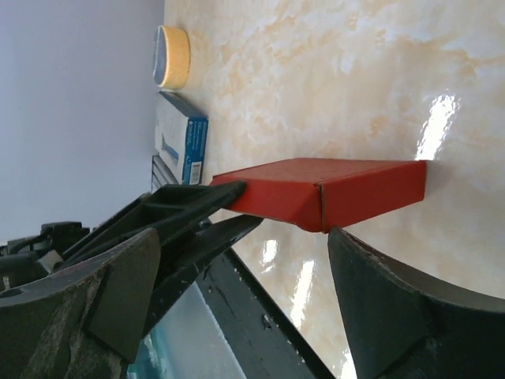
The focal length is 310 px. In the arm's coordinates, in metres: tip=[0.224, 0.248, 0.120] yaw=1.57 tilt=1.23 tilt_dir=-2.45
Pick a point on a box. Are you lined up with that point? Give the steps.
Box: pixel (181, 124)
Where the gripper would land, going straight down: (392, 218)
Gap right in the image ≈ -0.334 m
Gap up in the image ≈ 0.101 m
Image right, in the arm's axes = (cos(yaw), sin(yaw)) = (cos(1.57), sin(1.57)) = (0.001, 1.000)
Image up, in the arm's axes = (-sin(yaw), cos(yaw)) = (-1.000, 0.001)
Move = gap right * image right + gap up * image up = -0.334 * (0.001, 1.000) + 0.101 * (-1.000, 0.001) = (-0.101, -0.334) m
New position = tip + move = (0.224, 0.248) + (-0.101, -0.334) = (0.123, -0.086) m
Distance to move = sqrt((-0.101)^2 + (-0.334)^2) = 0.349 m
Lined up (within 0.02 m)? 0.349 >= 0.02, so no
